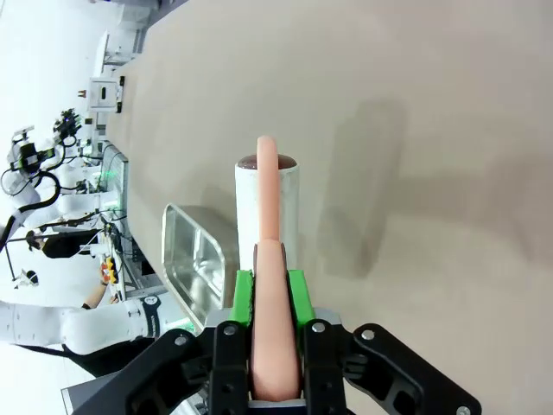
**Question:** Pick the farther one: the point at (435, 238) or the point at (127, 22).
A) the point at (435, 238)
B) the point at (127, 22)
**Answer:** B

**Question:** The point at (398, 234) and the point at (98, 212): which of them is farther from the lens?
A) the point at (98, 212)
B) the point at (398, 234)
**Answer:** A

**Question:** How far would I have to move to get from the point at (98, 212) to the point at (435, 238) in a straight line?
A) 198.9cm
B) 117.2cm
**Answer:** A

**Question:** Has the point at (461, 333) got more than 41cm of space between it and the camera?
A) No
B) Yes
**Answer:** A

